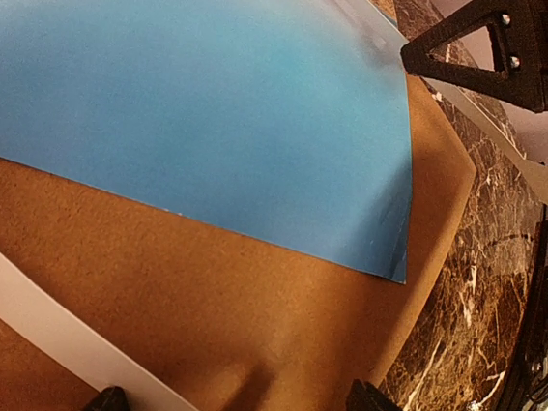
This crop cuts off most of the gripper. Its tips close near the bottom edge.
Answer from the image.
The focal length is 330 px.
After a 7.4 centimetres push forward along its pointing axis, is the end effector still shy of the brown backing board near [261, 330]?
no
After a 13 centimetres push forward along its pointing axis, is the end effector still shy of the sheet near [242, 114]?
no
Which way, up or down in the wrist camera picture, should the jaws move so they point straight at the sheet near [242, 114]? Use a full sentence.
It has to go up to point at the sheet near [242, 114].
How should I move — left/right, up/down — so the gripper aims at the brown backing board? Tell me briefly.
Correction is 0.9 centimetres to the right and 0.4 centimetres up.
